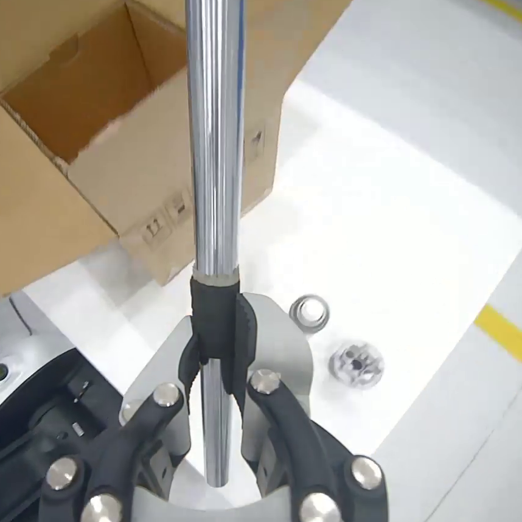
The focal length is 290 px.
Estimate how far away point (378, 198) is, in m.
0.453
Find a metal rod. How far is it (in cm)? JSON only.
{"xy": [213, 134], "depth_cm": 8.2}
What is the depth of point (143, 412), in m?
0.080
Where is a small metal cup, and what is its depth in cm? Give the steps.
Pixel: (309, 314)
Opposite edges: (297, 298), (324, 327)
Span in the image = sqrt((324 - 297)^2 + (327 - 298)^2) = 40 px
Actual span: about 4.4 cm
Depth = focal length * actual span / span in the image = 290 * 4.4 / 40 = 31.9 cm
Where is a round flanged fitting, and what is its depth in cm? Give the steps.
Pixel: (357, 365)
Opposite edges: (339, 348), (375, 384)
Span in the image = sqrt((375 - 339)^2 + (384 - 348)^2) = 51 px
Actual span: about 5.8 cm
Depth = focal length * actual span / span in the image = 290 * 5.8 / 51 = 33.0 cm
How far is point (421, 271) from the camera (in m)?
0.419
